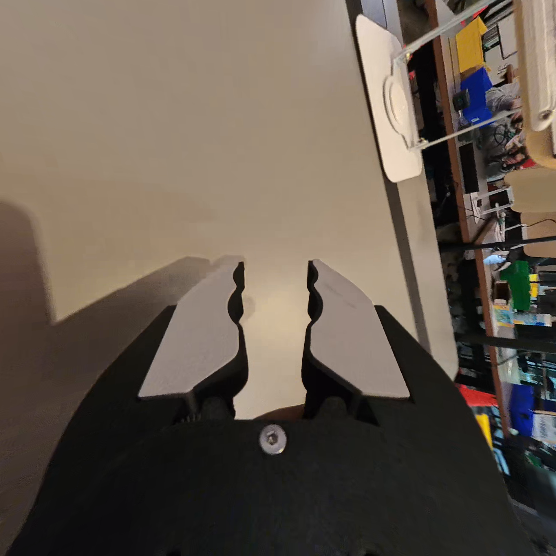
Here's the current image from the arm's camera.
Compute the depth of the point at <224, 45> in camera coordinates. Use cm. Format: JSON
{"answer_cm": 18.9}

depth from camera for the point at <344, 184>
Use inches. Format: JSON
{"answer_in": 11.4}

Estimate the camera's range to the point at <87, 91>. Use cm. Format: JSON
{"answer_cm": 13.2}

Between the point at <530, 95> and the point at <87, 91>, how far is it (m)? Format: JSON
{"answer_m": 0.483}

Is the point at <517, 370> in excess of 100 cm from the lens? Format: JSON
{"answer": true}

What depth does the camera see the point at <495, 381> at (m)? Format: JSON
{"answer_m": 1.507}

